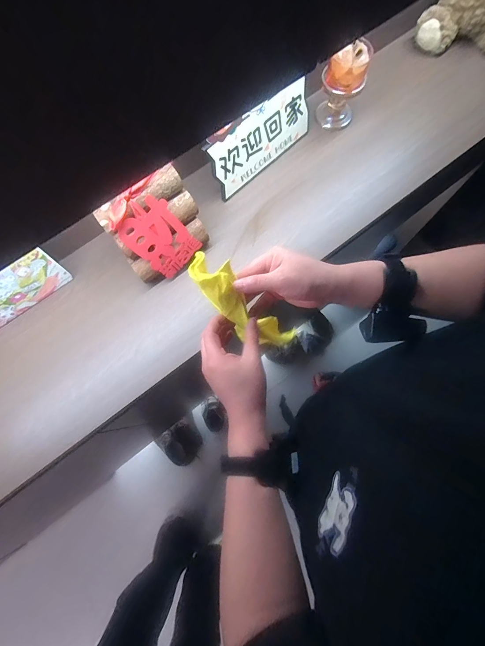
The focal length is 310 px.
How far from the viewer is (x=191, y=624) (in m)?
1.00

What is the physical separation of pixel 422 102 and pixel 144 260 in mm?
689

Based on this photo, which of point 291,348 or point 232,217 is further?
point 291,348

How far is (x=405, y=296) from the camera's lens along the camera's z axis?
0.37 meters

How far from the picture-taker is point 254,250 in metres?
0.61

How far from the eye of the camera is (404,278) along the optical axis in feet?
1.18

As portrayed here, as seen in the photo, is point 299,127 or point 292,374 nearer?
point 299,127

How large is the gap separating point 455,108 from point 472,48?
0.507ft

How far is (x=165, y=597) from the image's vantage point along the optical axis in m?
1.00

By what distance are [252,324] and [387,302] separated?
16.5 centimetres

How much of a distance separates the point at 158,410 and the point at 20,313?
2.685ft

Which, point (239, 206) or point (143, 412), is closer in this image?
point (239, 206)

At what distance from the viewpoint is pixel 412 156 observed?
0.66 metres

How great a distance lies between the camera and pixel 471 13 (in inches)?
25.80

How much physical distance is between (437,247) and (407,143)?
90.5cm

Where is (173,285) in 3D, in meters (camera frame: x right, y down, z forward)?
(-0.128, -0.070, 0.584)

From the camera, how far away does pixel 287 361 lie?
4.623ft

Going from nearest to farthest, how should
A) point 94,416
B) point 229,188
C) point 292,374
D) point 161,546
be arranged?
point 94,416 < point 229,188 < point 161,546 < point 292,374

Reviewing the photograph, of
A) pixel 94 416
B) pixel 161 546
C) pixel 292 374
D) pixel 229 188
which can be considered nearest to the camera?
pixel 94 416

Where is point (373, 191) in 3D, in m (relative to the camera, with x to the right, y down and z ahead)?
(0.271, -0.273, 0.646)

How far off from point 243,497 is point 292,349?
107.5 centimetres

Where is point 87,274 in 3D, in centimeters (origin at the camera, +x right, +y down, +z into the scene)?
(-29.8, -9.3, 59.8)

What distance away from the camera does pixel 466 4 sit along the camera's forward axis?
25.41 inches
